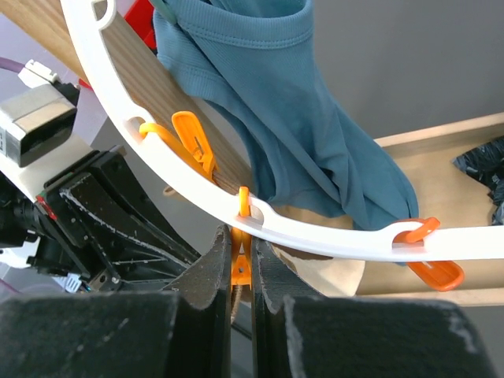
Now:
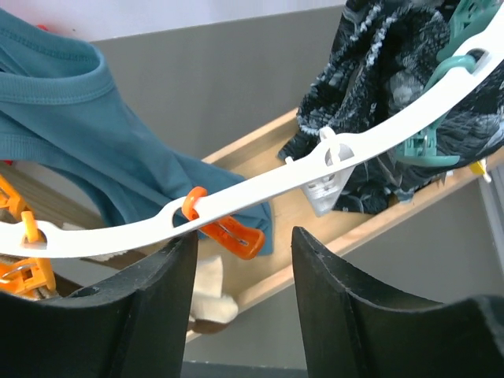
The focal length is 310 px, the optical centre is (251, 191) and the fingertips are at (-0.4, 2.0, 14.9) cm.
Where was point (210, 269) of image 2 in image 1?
[350, 264]
